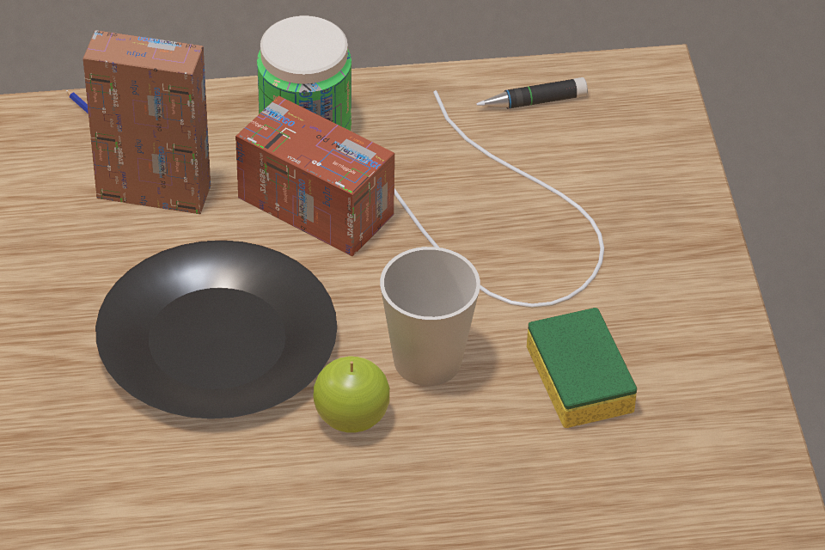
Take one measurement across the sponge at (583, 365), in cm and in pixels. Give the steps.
Physical size ≈ 6.6 cm
Edges: (544, 384), (617, 350)
Apparent size = √((617 − 544)² + (384 − 350)²) = 81 px
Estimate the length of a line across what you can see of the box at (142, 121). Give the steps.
Physical size ≈ 9.8 cm
Edges: (89, 125), (206, 118)
Apparent size = √((206 − 89)² + (125 − 118)²) = 117 px
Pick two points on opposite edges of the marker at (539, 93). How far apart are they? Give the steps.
Physical size ≈ 10.1 cm
Edges: (476, 104), (586, 86)
Apparent size = √((586 − 476)² + (104 − 86)²) = 111 px
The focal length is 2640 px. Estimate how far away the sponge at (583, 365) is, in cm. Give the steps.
Depth = focal length × physical size ÷ apparent size = 2640 × 6.6 ÷ 81 = 215.1 cm
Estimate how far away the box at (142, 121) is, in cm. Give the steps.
Depth = focal length × physical size ÷ apparent size = 2640 × 9.8 ÷ 117 = 221.1 cm
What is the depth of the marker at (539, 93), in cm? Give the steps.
Depth = focal length × physical size ÷ apparent size = 2640 × 10.1 ÷ 111 = 240.2 cm
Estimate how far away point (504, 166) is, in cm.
231.5
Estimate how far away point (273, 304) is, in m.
2.190
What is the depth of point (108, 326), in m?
2.156
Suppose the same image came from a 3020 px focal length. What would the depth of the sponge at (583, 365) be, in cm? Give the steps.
Depth = focal length × physical size ÷ apparent size = 3020 × 6.6 ÷ 81 = 246.1 cm
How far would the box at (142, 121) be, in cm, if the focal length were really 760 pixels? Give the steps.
Depth = focal length × physical size ÷ apparent size = 760 × 9.8 ÷ 117 = 63.7 cm
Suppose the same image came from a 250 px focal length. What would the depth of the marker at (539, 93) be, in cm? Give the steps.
Depth = focal length × physical size ÷ apparent size = 250 × 10.1 ÷ 111 = 22.7 cm
